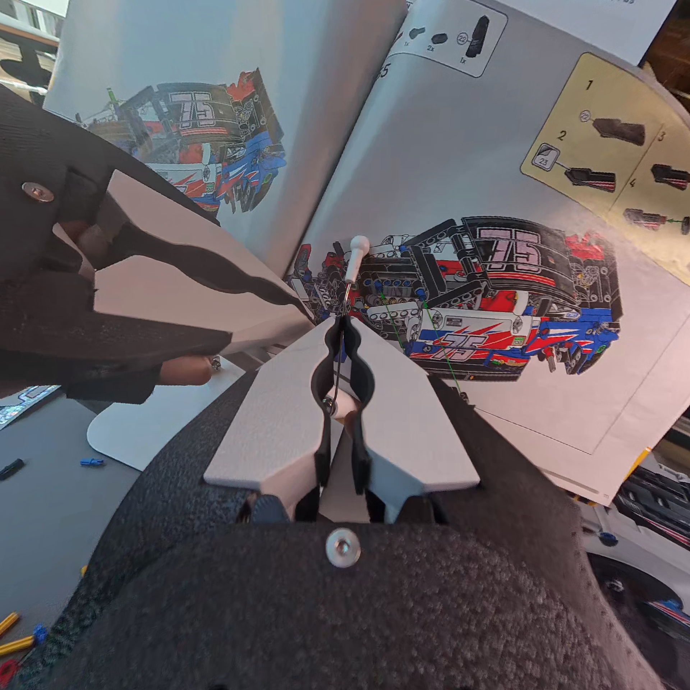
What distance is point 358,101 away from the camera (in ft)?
0.49

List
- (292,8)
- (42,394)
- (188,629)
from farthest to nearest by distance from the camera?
(42,394) → (292,8) → (188,629)

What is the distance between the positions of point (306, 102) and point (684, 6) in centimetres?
390.6

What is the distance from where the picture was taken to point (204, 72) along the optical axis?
157 millimetres

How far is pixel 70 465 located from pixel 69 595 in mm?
97

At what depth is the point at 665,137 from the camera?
0.13m

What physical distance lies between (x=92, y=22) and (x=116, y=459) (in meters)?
0.31

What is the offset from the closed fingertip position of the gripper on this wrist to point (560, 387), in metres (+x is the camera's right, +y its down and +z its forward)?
(0.122, 0.039, 0.011)

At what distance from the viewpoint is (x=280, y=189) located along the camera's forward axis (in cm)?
15.1

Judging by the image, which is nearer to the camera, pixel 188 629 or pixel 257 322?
pixel 188 629

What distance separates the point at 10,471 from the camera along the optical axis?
0.744 feet

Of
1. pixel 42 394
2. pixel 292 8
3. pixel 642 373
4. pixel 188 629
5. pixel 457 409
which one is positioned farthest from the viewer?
pixel 42 394

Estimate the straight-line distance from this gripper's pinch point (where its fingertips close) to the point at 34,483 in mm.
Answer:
282

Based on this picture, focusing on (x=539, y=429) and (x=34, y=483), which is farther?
(x=34, y=483)

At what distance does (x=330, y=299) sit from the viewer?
162 mm

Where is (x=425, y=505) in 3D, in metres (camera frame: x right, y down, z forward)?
(0.016, 0.033, 0.059)

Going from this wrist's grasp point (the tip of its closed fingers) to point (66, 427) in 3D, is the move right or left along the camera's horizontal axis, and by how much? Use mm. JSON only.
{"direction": "left", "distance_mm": 253}

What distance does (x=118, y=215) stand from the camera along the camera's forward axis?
3.84 inches

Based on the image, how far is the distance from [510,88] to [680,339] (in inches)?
6.45

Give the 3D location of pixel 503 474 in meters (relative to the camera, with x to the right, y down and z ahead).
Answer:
(0.036, 0.029, 0.065)

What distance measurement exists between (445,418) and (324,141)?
0.481 feet

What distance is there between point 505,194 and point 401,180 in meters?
0.05

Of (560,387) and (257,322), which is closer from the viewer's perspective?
(257,322)

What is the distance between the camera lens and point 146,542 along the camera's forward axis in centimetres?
5.4

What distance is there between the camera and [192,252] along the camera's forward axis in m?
0.12

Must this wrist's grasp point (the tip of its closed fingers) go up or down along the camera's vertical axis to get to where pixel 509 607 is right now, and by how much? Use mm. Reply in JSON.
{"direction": "down", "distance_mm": 54}

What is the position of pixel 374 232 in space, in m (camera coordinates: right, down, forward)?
(0.015, -0.058, 0.150)
